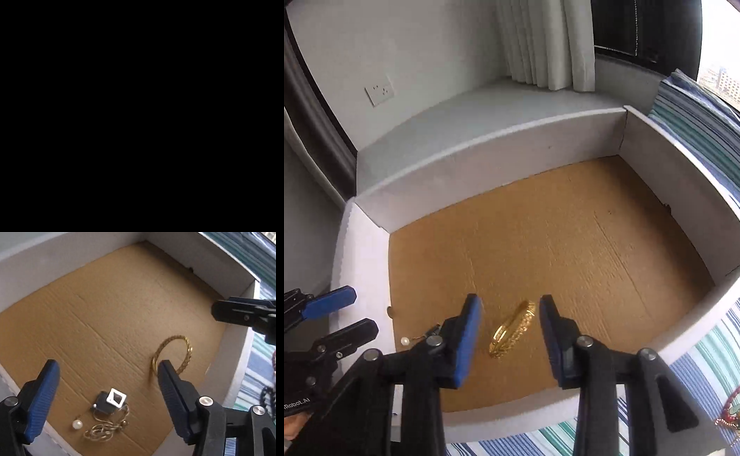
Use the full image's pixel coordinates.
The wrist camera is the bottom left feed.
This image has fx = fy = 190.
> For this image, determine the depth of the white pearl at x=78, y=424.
0.202 metres
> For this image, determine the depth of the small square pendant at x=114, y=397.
0.228 metres
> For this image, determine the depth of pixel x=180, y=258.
0.438 metres
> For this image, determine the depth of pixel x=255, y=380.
0.346 metres
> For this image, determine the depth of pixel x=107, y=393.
0.232 metres
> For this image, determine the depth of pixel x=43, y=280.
0.266 metres
